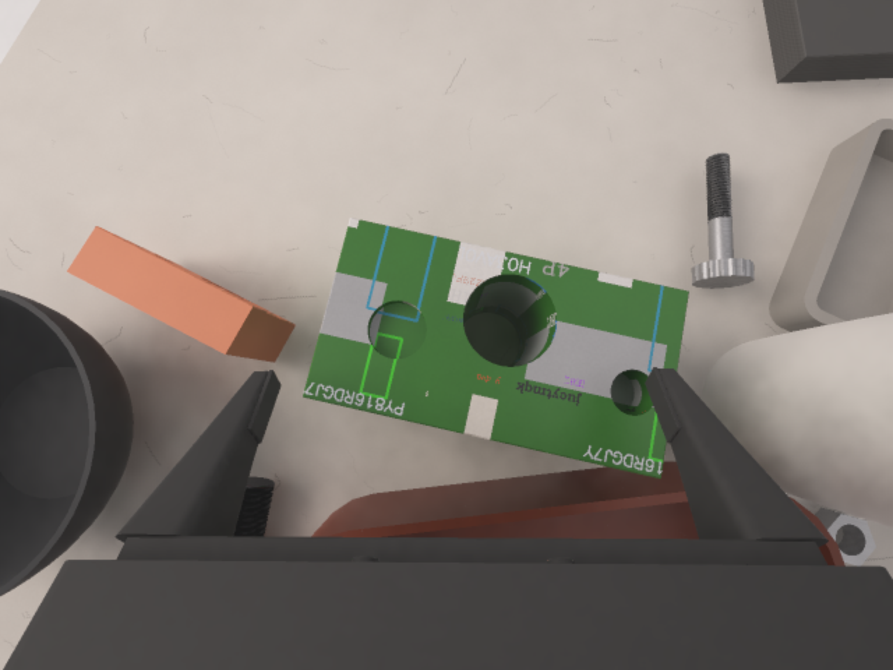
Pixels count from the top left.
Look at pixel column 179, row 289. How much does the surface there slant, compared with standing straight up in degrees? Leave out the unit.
90
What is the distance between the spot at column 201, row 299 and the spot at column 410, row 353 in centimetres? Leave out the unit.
8.4
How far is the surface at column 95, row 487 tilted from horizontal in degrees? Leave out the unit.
84
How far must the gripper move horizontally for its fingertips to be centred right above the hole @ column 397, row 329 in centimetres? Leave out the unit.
2.5
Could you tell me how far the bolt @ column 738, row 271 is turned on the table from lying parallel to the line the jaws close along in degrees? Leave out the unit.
87
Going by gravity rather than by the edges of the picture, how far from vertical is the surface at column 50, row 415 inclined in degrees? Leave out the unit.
90
